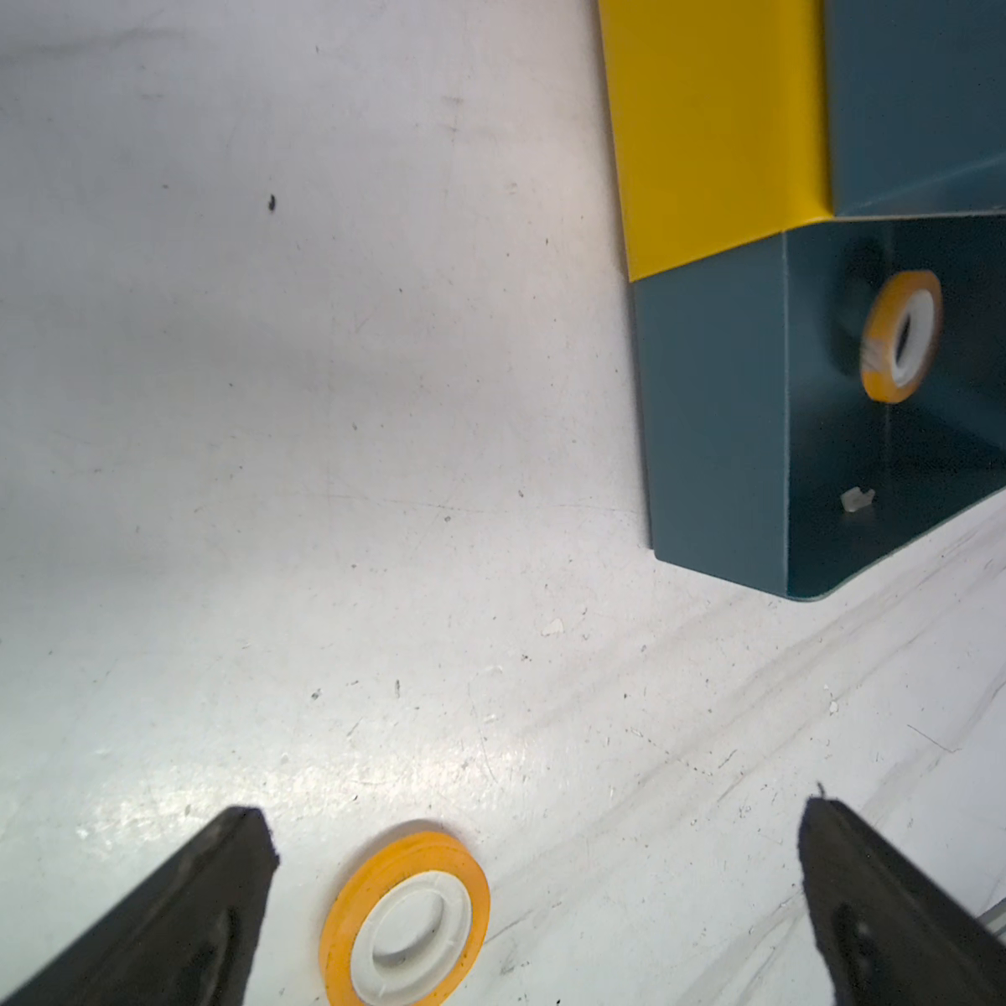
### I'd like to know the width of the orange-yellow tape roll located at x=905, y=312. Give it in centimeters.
It measures about 3.4 centimeters.

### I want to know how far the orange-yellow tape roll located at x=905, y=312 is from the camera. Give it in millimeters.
It's roughly 242 millimeters from the lens.

